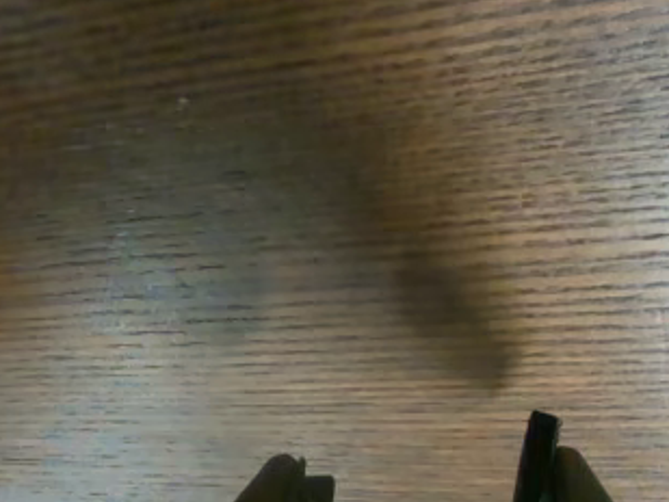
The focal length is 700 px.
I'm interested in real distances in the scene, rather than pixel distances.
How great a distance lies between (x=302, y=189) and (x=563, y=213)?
0.110 feet

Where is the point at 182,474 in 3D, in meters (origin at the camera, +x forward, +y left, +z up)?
(0.137, 0.029, -0.043)

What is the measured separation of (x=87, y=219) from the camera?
10.3cm

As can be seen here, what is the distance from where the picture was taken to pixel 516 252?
0.298ft

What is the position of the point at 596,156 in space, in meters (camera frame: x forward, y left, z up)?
(0.081, -0.031, 0.011)

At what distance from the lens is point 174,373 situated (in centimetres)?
11.9

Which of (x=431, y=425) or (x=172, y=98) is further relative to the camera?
(x=431, y=425)

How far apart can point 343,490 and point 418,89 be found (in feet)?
0.262

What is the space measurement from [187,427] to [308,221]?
0.174ft

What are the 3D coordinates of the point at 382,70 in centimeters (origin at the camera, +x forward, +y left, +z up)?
(8.0, -0.6, 2.1)

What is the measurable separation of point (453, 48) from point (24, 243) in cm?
7.1

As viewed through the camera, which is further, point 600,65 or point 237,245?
point 237,245

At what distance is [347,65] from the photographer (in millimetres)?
80

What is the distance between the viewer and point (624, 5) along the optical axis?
0.230ft

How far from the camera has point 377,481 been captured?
0.414ft

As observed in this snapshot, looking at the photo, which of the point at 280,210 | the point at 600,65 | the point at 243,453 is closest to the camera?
the point at 600,65

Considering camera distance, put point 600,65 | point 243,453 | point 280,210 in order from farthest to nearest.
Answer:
point 243,453 → point 280,210 → point 600,65

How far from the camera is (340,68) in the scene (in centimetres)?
8.1

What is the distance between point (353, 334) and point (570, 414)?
3.6 centimetres

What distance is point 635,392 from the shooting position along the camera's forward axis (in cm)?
10.1

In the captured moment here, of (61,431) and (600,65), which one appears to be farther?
(61,431)

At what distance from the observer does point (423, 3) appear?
0.244 ft
